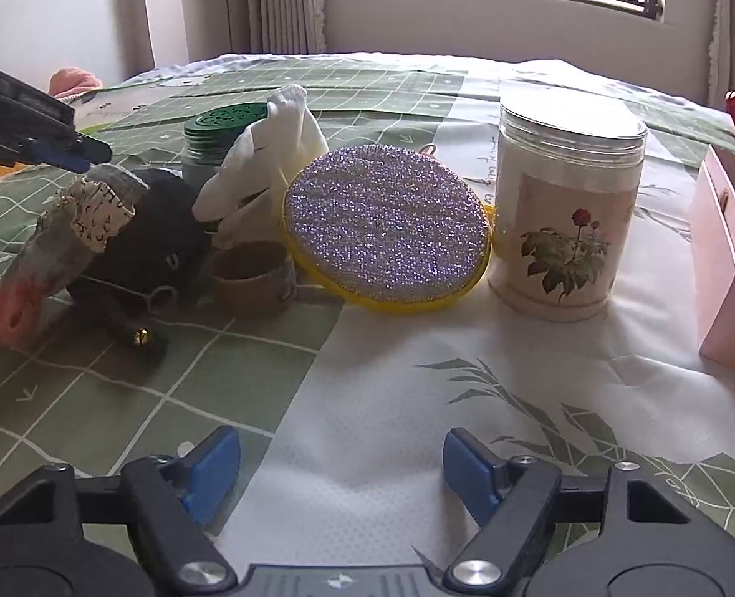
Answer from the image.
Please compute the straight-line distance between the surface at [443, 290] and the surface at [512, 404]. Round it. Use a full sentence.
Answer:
The real-world distance between the surface at [443, 290] and the surface at [512, 404] is approximately 0.06 m.
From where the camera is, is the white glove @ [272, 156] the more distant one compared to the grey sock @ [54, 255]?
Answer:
Yes
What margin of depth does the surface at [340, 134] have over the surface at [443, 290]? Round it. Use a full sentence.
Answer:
The surface at [340, 134] sits deeper in the scene than the surface at [443, 290], by 0.24 m.
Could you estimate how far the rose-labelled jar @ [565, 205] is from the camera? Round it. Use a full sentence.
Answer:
From the viewpoint of this photo, the rose-labelled jar @ [565, 205] is 0.19 m away.
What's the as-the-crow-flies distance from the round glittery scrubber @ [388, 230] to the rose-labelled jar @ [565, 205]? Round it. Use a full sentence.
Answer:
The distance of the round glittery scrubber @ [388, 230] from the rose-labelled jar @ [565, 205] is about 0.09 m.
